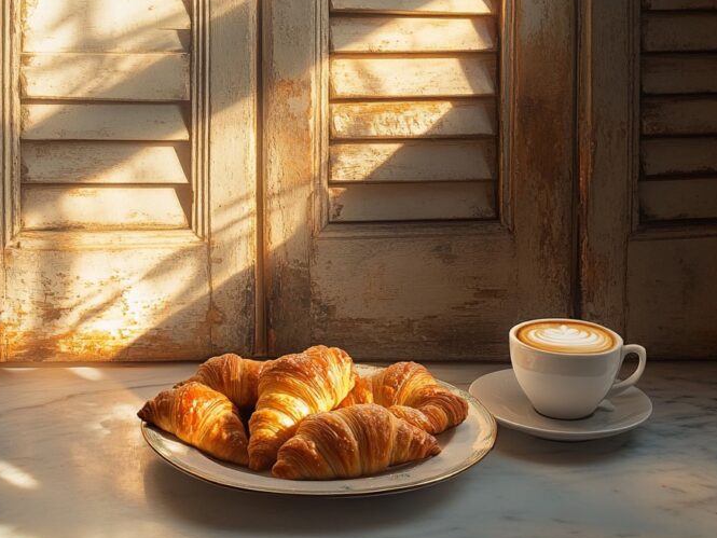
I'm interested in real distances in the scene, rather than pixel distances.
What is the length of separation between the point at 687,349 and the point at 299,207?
1.92 ft

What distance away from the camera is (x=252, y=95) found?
129 centimetres

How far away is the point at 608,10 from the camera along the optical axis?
1313 mm

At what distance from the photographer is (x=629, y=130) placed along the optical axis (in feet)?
4.37

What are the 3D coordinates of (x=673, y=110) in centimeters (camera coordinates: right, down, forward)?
(43, -22, 134)

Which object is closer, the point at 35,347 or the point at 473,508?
the point at 473,508

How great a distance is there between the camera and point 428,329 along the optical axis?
4.44 ft

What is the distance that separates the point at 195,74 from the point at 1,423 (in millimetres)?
515

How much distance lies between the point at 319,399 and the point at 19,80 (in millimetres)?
621

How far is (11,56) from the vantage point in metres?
1.23

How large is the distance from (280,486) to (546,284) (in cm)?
62

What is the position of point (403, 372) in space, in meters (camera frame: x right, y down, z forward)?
(0.05, 0.11, 1.07)

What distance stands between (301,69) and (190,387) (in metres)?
0.51

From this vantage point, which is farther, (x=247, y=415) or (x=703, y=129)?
(x=703, y=129)

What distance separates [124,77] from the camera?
1253 millimetres

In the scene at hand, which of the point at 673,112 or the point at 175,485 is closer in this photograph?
the point at 175,485

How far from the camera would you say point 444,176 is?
52.0 inches

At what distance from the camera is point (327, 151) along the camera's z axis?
1308 mm

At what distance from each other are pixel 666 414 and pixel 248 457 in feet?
1.78

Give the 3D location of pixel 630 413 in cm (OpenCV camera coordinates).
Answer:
(31, 16, 111)

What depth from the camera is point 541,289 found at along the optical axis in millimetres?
1362
